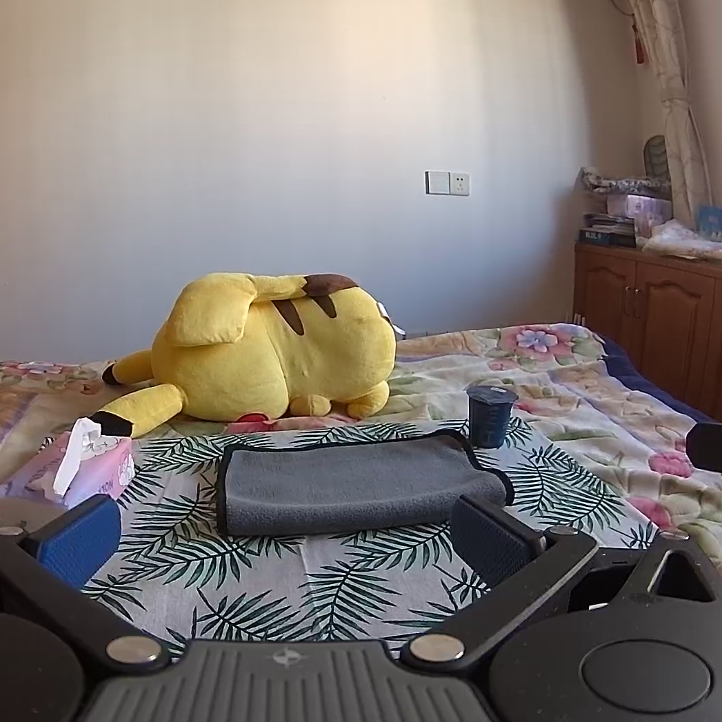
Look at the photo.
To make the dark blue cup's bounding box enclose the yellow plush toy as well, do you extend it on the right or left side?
Left
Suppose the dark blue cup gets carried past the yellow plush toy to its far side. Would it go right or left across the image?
Left
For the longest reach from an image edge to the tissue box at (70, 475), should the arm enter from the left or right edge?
Right
